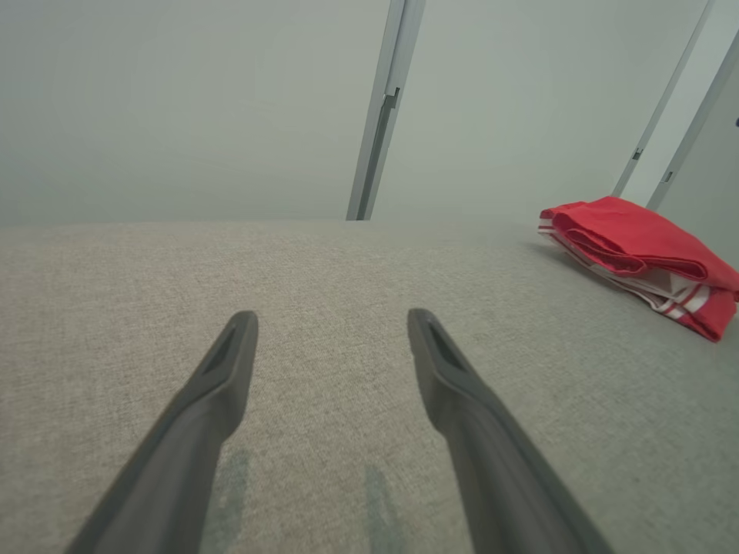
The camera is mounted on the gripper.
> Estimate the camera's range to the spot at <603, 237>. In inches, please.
15.0in
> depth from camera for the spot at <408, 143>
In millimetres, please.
779mm
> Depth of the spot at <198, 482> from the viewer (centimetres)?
6.1cm
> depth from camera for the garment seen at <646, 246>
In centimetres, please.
38.1cm
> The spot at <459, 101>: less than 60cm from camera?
nope
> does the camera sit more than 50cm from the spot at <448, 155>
yep
